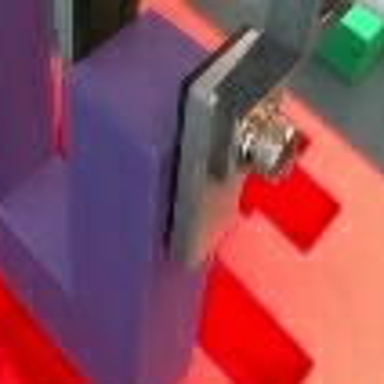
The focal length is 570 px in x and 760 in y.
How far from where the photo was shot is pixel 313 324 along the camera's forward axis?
0.274m

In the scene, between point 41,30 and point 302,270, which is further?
point 302,270

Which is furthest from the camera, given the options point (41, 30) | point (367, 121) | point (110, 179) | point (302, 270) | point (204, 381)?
point (367, 121)

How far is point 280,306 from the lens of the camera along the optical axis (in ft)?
0.907

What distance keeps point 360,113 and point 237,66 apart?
0.327m

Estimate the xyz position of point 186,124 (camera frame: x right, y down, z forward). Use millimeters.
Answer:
(-1, -10, 122)

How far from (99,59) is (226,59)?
33 mm

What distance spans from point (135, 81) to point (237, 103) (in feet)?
0.096

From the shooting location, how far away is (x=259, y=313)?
0.919 ft

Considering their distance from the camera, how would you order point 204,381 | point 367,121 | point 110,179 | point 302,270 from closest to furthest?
point 110,179 < point 204,381 < point 302,270 < point 367,121

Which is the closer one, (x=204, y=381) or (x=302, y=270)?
(x=204, y=381)

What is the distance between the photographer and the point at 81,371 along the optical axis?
20.2 cm

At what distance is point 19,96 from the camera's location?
0.617 feet

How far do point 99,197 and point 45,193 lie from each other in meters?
0.067

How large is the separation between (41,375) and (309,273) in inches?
5.66

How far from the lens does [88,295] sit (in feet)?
0.568

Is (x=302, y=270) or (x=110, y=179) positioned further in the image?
(x=302, y=270)

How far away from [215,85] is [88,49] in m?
0.039

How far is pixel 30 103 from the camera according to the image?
195 mm

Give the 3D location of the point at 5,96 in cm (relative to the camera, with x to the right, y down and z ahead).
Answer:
(-6.1, -2.4, 18.3)

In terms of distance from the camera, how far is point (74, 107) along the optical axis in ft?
0.452

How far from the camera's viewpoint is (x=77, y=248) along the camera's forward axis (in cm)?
16.5

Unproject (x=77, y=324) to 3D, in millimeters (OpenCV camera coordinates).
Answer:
(-39, 34, 188)
